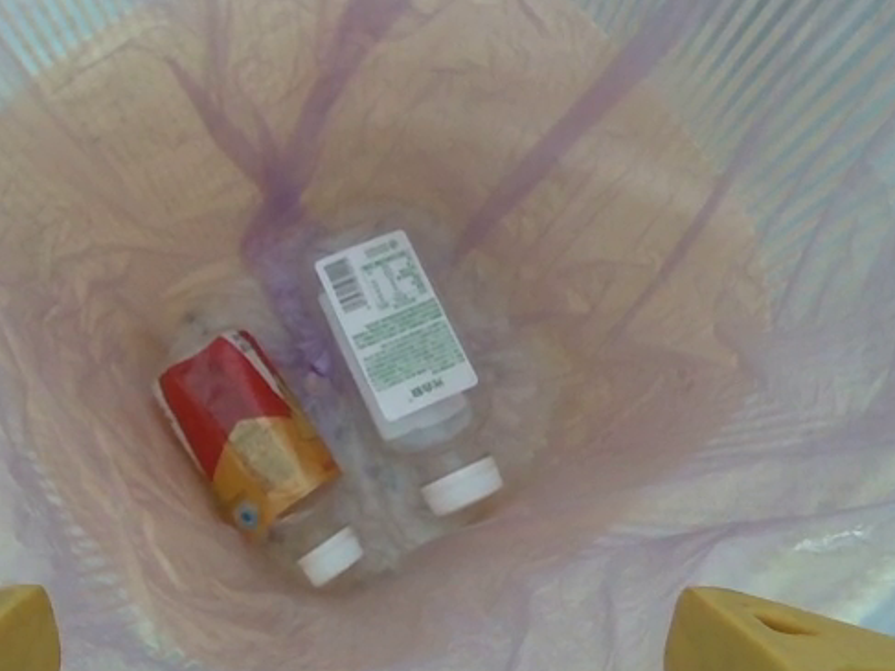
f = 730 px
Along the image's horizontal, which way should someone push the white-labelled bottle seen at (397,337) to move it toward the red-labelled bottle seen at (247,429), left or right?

left

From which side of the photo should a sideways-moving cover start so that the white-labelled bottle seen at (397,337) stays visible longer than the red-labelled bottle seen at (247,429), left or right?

left

